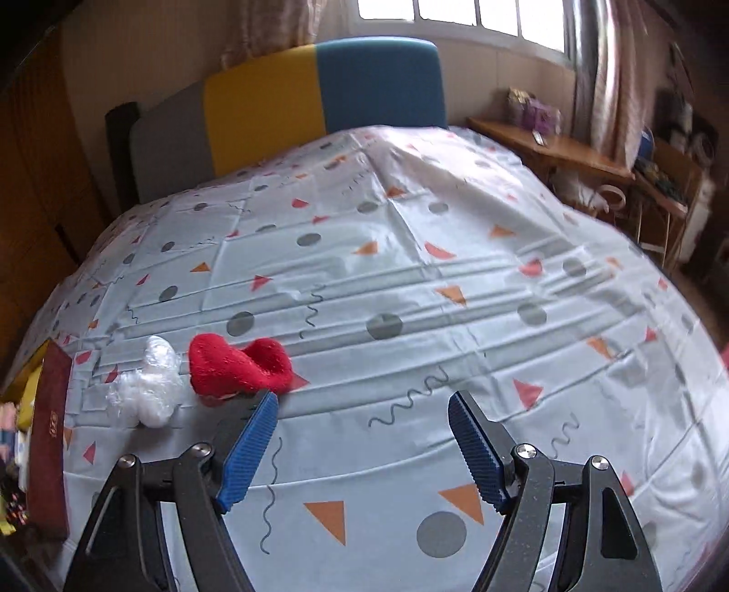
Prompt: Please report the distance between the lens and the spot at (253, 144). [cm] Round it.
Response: Its depth is about 69 centimetres.

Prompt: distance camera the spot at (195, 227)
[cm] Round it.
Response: I'd say 44 centimetres.

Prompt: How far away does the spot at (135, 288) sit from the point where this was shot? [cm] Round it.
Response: That's 33 centimetres.

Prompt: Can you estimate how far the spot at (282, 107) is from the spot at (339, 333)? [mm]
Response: It's about 778 millimetres.

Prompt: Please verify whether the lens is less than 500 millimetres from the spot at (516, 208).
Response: yep

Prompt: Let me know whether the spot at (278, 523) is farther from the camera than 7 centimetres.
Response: yep

